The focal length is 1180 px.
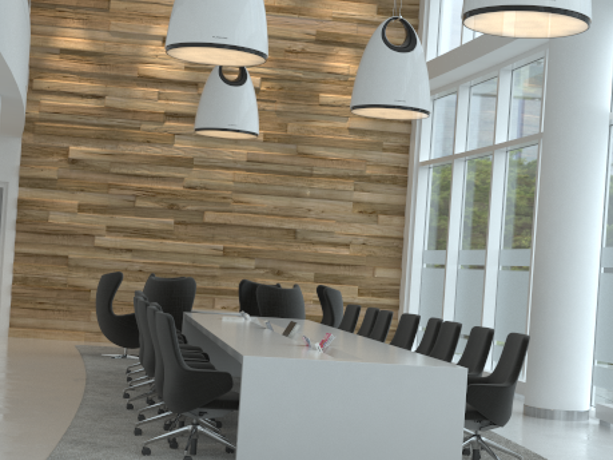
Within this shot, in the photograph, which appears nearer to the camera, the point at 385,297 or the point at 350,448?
the point at 350,448

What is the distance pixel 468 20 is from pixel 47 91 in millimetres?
11686

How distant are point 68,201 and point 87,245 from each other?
74cm

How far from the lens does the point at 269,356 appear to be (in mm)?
7682

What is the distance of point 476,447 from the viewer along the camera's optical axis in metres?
8.31

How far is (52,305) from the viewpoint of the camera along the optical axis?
18513 millimetres

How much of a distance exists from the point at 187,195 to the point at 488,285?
211 inches

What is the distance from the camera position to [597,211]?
1198cm

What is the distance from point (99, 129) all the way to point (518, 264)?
7186mm

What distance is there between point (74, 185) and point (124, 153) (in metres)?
0.93

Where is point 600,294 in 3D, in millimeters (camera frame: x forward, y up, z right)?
(12717, -700, 3171)

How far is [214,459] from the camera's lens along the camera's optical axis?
786 cm

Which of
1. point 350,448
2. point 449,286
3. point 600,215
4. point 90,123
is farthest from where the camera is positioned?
point 90,123

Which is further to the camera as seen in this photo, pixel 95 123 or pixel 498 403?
pixel 95 123

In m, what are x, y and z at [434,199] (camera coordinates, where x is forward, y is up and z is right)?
(18.65, 0.47, 2.02)

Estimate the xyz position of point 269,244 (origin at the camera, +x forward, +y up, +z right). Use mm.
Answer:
(18973, -229, -597)

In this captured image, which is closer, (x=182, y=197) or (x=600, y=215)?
(x=600, y=215)

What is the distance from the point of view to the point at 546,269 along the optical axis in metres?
12.0

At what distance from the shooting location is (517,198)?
15.4 m

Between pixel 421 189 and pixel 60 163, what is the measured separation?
5702 mm

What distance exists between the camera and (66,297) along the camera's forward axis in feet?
60.7

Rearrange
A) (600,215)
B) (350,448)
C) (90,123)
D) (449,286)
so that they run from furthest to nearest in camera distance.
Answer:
(90,123), (449,286), (600,215), (350,448)

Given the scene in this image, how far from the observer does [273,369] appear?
761 centimetres
